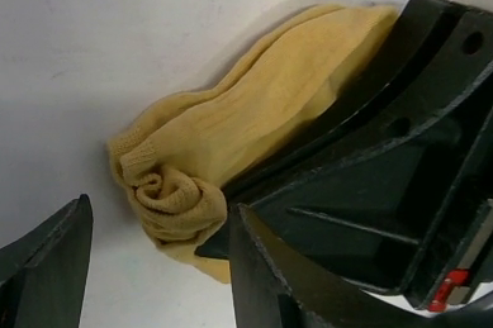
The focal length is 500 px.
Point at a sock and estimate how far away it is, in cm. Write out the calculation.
Pixel: (207, 157)
Edge pixels: (151, 239), (295, 15)
Apparent size = sqrt((295 - 151)^2 + (239 - 15)^2) = 266 px
True size: about 9.7 cm
Depth = focal length * true size / apparent size = 500 * 9.7 / 266 = 18.2 cm
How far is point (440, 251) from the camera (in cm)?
17.2
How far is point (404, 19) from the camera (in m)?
0.18
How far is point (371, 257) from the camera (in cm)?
19.2
